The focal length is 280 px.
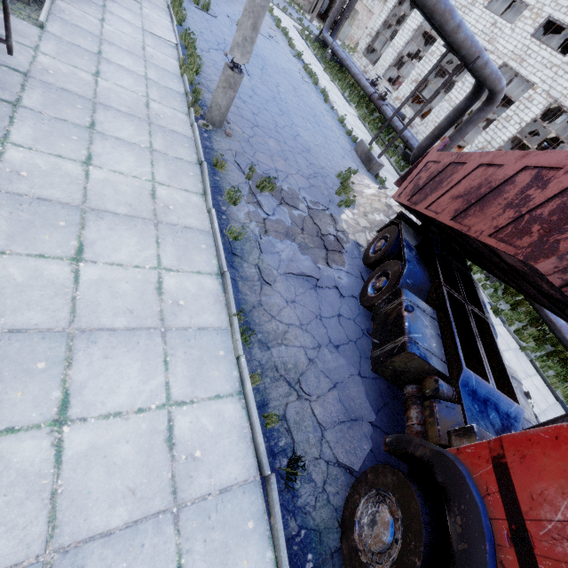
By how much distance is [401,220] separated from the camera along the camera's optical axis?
709 cm

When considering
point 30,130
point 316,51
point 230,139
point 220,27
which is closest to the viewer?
point 30,130

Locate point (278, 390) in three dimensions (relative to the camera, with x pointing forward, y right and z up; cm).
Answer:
(427, -9, -161)

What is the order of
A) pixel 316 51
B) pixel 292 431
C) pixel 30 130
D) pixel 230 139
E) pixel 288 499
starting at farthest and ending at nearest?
pixel 316 51 > pixel 230 139 > pixel 30 130 > pixel 292 431 > pixel 288 499

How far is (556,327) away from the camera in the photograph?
11750mm

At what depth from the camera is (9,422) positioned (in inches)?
102

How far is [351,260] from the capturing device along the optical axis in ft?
25.0

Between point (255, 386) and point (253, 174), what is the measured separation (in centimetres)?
538

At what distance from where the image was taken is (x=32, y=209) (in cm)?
379

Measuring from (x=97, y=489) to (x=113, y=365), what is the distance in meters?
1.19

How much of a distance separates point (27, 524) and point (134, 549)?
2.97 feet

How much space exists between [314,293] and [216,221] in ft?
8.11

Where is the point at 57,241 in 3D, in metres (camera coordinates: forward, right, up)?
(3.73, -2.98, 0.55)

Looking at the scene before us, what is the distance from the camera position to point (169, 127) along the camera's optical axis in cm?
654

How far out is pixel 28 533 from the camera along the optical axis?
7.59 feet

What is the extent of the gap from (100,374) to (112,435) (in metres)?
0.67

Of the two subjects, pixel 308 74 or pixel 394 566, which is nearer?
pixel 394 566

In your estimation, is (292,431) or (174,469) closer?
(174,469)

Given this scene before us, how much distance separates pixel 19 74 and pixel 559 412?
16733 millimetres

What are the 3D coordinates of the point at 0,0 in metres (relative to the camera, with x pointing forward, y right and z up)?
(5.81, -5.80, 5.80)

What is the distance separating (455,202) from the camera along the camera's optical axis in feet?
17.2

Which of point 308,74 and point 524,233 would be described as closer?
point 524,233

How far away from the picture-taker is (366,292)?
21.6ft
